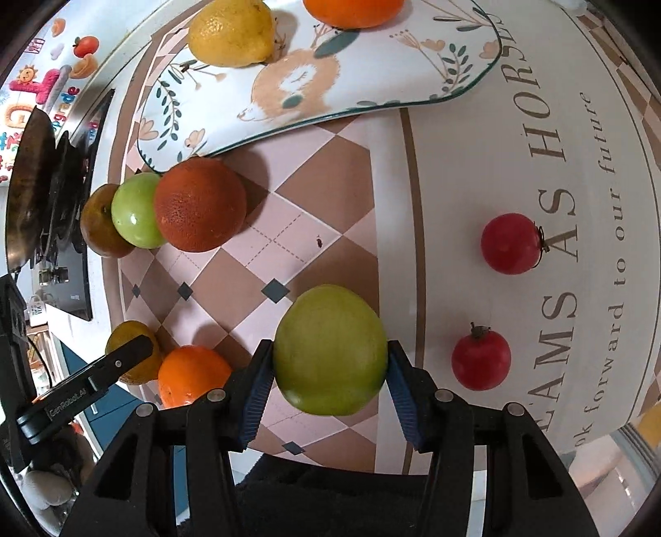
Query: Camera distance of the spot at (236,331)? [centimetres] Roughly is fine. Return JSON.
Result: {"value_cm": 16}
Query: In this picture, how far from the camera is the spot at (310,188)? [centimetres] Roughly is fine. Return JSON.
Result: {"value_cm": 14}
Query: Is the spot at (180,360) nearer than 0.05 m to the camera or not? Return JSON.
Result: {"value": false}
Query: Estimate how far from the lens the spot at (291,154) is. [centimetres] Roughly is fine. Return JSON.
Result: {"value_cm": 14}
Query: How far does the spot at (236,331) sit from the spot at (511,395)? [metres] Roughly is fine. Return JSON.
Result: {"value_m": 0.18}
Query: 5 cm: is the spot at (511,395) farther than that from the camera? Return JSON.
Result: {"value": true}
